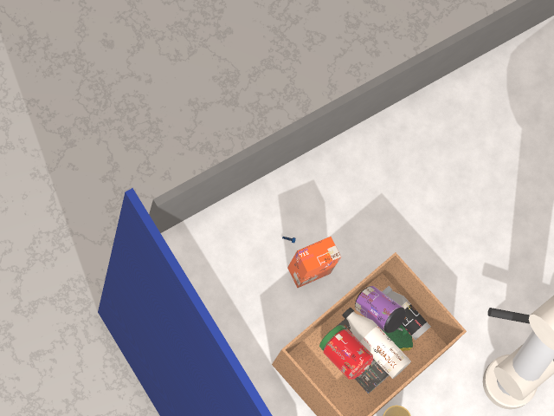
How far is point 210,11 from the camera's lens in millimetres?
5698

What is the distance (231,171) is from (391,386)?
2.235ft

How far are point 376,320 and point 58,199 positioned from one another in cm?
118.9

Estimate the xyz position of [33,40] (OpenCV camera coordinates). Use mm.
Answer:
(-710, -488, 5592)

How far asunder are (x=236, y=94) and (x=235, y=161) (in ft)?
3.503

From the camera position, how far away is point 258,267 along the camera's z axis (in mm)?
4828

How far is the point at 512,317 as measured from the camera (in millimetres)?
4746

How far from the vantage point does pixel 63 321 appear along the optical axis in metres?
5.362

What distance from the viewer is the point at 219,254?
15.825ft

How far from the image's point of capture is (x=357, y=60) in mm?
5720

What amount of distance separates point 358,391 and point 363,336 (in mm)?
185

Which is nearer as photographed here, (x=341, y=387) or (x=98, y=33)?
(x=341, y=387)

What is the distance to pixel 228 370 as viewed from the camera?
428.5cm

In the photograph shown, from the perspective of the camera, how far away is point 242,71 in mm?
5657

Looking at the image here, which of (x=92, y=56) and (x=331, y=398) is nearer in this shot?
(x=331, y=398)

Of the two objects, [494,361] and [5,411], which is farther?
[5,411]

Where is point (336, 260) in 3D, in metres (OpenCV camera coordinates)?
(0.146, 0.129, 4.710)

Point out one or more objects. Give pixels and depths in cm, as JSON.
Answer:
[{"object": "bottle", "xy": [377, 343], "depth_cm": 464.3}]
